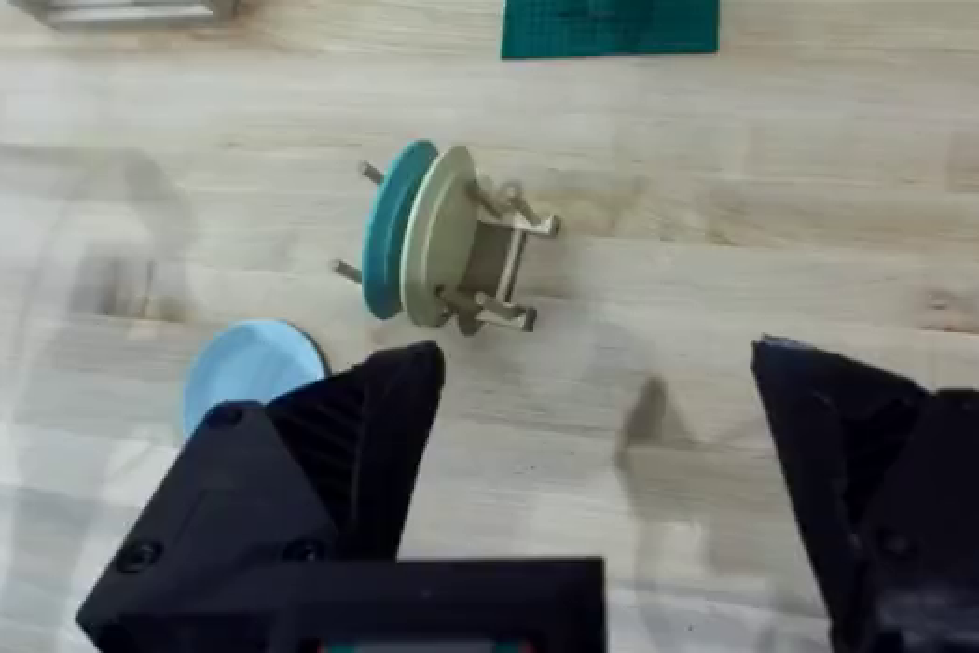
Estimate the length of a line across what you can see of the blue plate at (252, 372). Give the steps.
Actual size ≈ 10.8 cm
Edges: (183, 392), (310, 336)
Size in the image = √((310 - 183)² + (392 - 336)²) = 139 px
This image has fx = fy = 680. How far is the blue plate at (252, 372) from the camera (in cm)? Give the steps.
Depth = focal length · actual size / size in the image = 680 · 10.8 / 139 = 52.8 cm
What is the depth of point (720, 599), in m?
0.419
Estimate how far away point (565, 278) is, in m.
0.476
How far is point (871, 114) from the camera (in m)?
0.460
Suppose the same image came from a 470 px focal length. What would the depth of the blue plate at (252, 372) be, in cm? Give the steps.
Depth = focal length · actual size / size in the image = 470 · 10.8 / 139 = 36.5 cm
